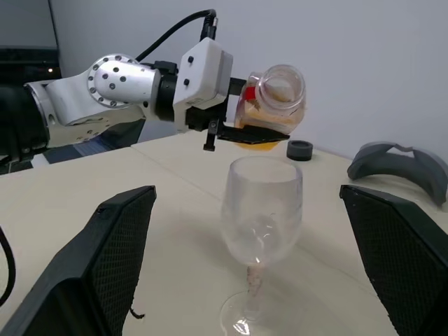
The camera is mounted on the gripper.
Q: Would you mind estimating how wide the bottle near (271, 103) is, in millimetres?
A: Best guess: 55 millimetres.
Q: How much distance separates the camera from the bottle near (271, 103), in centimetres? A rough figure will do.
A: It's roughly 23 centimetres from the lens.
